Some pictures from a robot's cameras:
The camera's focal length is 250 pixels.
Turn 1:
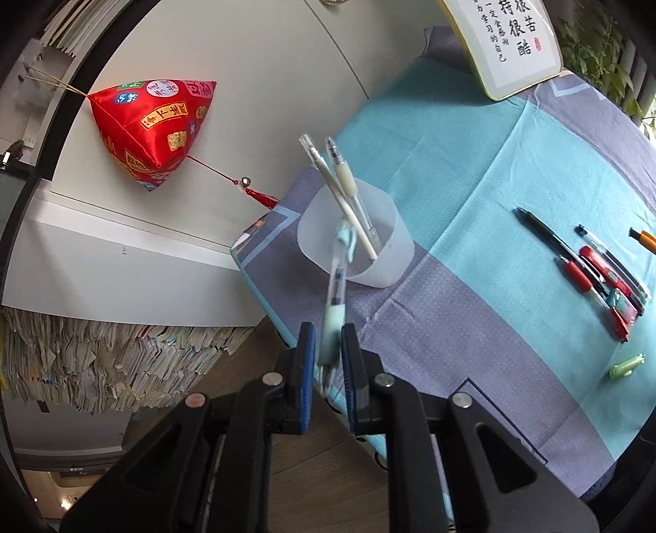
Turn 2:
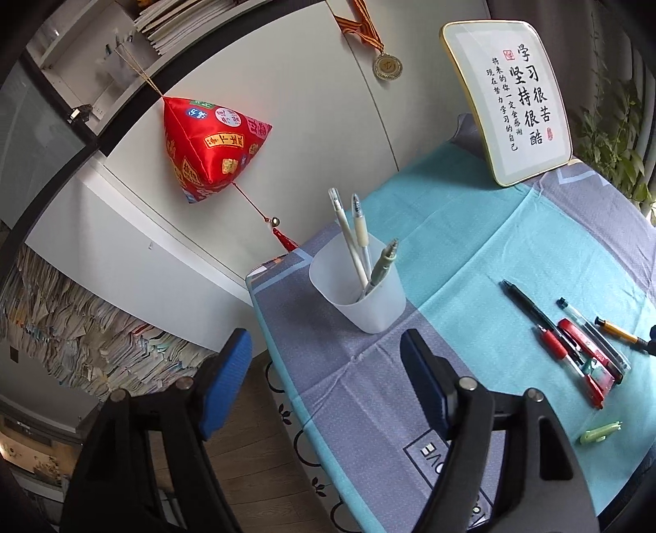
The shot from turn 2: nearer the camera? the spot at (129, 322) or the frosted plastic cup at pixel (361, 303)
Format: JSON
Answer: {"result": "frosted plastic cup at pixel (361, 303)"}
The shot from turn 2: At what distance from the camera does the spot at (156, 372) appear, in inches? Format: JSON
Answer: {"result_in": 31.6}
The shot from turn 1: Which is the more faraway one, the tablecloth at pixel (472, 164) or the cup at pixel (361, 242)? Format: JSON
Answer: {"result": "tablecloth"}
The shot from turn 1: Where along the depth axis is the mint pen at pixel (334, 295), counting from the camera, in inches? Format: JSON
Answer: {"result_in": 5.6}
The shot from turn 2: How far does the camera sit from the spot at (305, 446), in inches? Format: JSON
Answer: {"result_in": 26.9}
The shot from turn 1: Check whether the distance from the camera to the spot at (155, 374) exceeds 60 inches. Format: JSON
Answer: {"result": false}
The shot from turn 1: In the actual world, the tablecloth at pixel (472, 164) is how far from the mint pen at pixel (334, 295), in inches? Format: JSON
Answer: {"result_in": 8.3}
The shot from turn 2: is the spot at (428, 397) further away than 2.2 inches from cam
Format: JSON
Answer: {"result": true}
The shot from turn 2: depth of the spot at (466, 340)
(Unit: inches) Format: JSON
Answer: {"result_in": 8.8}
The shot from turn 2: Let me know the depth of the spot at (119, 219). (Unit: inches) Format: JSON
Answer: {"result_in": 13.2}
